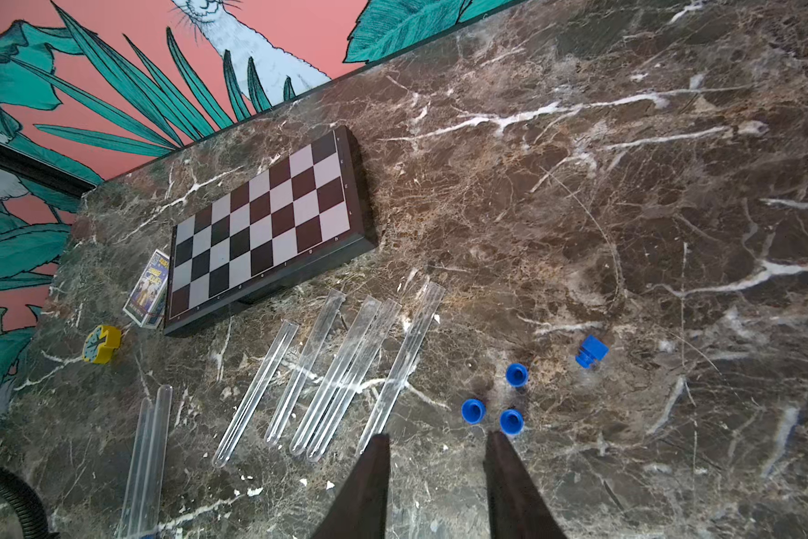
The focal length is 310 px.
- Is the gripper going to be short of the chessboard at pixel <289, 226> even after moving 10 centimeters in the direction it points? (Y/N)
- Y
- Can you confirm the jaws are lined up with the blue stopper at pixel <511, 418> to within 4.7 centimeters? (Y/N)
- N
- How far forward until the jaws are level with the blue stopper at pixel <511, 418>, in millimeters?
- 95 millimeters in the pointing direction.
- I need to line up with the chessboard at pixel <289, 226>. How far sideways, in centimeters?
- 15.9 centimeters to the left or so.
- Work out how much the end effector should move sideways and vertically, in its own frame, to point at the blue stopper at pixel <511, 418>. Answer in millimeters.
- Go 56 millimeters to the right and 101 millimeters down.
